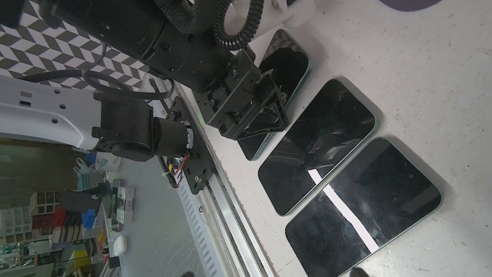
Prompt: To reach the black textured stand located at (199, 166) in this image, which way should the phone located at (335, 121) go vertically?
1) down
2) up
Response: 1)

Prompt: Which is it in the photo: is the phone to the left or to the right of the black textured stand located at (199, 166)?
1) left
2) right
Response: 2)

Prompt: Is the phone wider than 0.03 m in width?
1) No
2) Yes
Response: 2)

